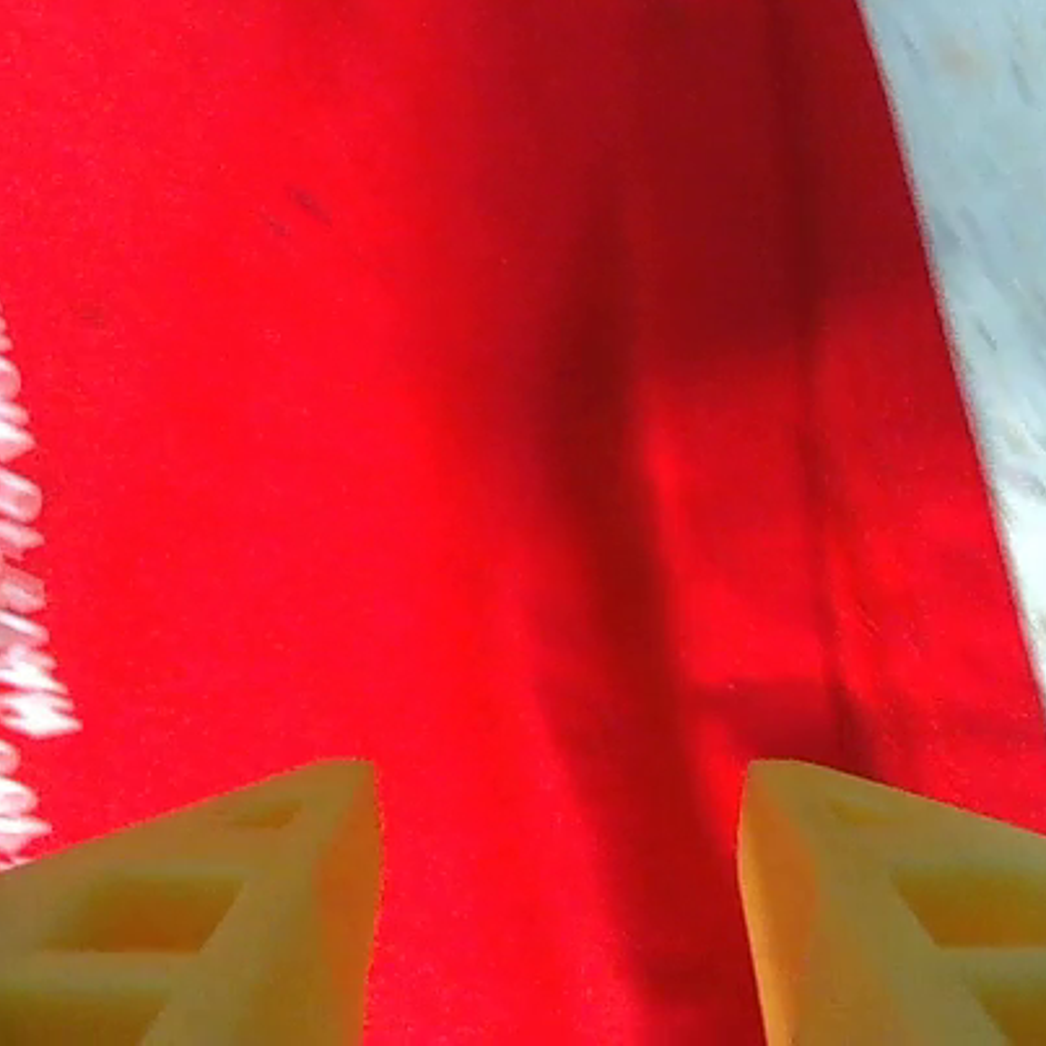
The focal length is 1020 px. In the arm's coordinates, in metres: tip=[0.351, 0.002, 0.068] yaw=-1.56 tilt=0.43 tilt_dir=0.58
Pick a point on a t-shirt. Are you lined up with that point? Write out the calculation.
T-shirt: pixel (359, 193)
Going straight down, the gripper lands at: (651, 636)
Offset right in the image ≈ -0.041 m
Offset up in the image ≈ 0.063 m
Image right, in the arm's axes = (cos(yaw), sin(yaw)) = (cos(-1.56), sin(-1.56)) = (0.011, -1.000)
Image up, in the arm's axes = (-sin(yaw), cos(yaw)) = (1.000, 0.011)
Move = offset right × image right + offset up × image up = -0.041 × (0.011, -1.000) + 0.063 × (1.000, 0.011) = (0.063, 0.042) m
Goal = tip + move = (0.351, 0.002) + (0.063, 0.042) = (0.414, 0.044) m
Distance to move = √(0.063² + 0.042²) = 0.076 m
Lined up (within 0.02 m)? 0.076 ≥ 0.02, so no
